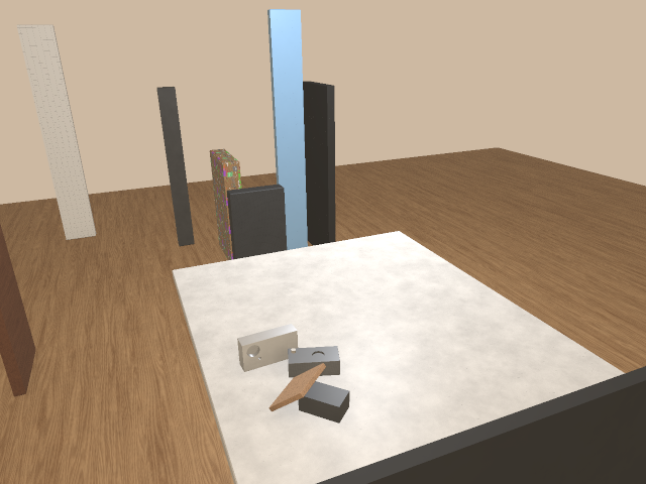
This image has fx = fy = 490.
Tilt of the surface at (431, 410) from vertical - 90 deg
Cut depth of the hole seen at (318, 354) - 5 millimeters
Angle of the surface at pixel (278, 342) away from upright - 1 deg
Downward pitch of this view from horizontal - 22 deg
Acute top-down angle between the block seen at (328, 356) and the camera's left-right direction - 4 deg
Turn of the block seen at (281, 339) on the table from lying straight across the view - 27 deg
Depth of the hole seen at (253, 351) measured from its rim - 11 millimeters
